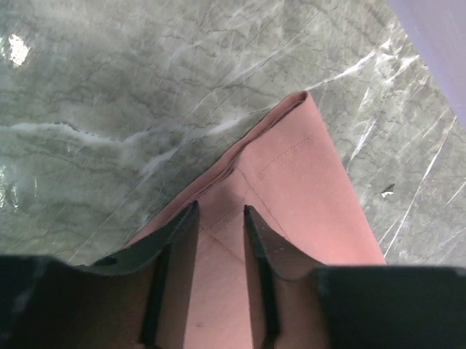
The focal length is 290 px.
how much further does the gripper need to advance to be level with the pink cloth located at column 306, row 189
0.032 metres in the pointing direction.
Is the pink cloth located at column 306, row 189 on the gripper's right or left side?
From what I can see, right.
